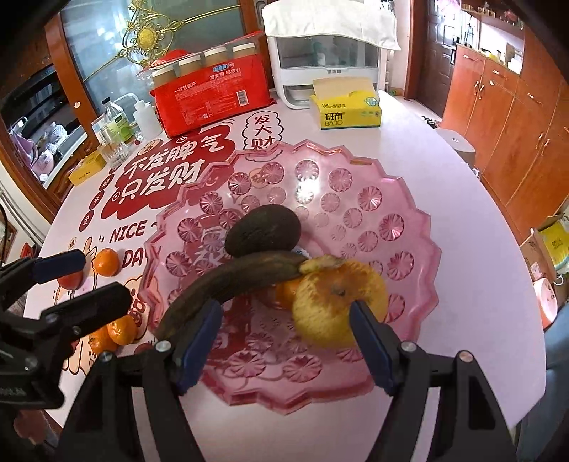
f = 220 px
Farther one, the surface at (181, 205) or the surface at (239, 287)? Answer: surface at (181, 205)
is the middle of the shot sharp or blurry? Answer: The middle of the shot looks sharp and in focus.
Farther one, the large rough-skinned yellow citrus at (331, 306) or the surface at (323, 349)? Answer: surface at (323, 349)
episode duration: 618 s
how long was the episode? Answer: 618 s
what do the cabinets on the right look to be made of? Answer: wood
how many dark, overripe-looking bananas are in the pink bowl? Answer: one
